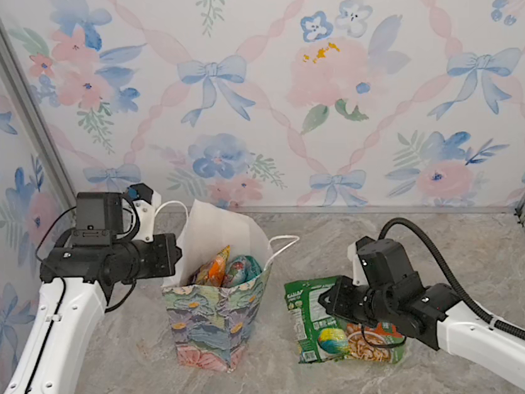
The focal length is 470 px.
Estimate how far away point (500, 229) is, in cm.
120.4
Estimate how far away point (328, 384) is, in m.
0.934
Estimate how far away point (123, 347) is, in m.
0.984
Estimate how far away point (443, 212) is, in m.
1.242
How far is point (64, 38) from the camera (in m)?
0.919
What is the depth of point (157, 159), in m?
1.150
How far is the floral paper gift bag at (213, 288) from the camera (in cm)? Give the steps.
Opposite edges: (193, 368), (233, 209)
Actual size ≈ 32.7 cm
Size in pixels = √((233 − 193)² + (368 − 209)²) = 164 px
Distance from the camera = focal length × actual size ÷ size in pixels = 470 × 32.7 ÷ 164 = 93.7 cm
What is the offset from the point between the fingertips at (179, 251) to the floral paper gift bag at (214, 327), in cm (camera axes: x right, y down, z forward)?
6.1, 13.5, 1.6
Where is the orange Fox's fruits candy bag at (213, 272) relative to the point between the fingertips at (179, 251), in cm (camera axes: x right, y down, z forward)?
5.3, 3.8, 6.3
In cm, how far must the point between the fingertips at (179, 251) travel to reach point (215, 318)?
13.2
